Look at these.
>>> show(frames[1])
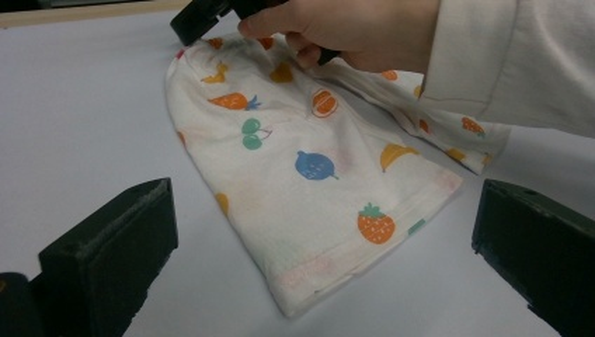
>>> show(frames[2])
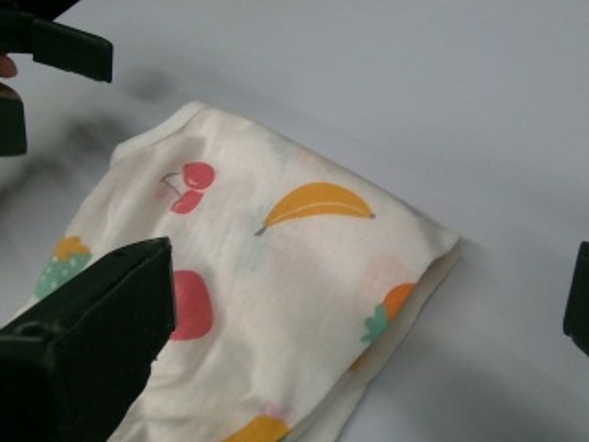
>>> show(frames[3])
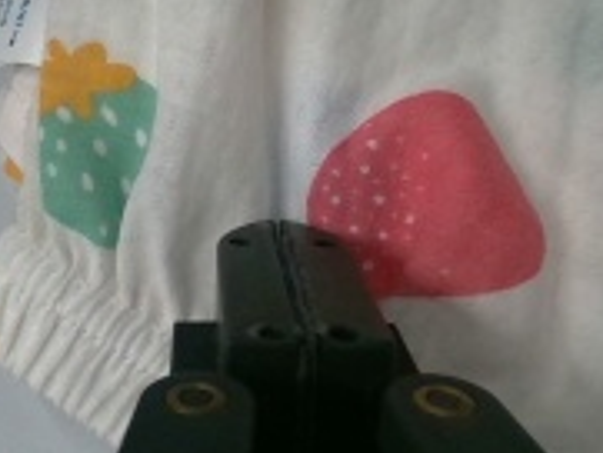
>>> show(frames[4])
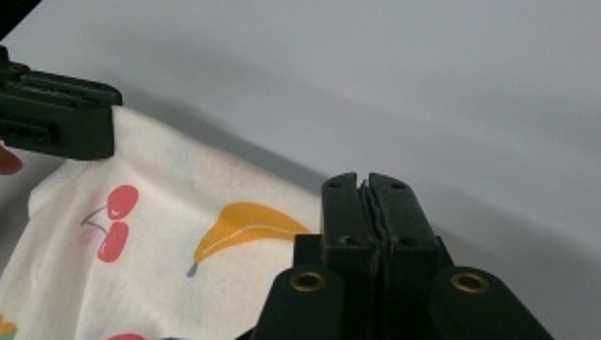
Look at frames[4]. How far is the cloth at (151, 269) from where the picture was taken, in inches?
6.1 inches

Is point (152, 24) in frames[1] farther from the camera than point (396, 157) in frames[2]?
yes

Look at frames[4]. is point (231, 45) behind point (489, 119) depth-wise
yes

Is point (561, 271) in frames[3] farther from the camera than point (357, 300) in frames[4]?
yes

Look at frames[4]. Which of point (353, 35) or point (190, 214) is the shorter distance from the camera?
point (190, 214)

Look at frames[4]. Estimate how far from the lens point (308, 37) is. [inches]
8.8 inches

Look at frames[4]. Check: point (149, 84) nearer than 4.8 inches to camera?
no

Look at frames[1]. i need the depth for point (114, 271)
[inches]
2.4 inches

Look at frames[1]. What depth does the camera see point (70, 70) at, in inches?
9.9 inches

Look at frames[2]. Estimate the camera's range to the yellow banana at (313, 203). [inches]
6.1 inches

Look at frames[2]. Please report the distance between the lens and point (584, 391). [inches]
4.2 inches

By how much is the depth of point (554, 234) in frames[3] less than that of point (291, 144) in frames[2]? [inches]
3.0 inches

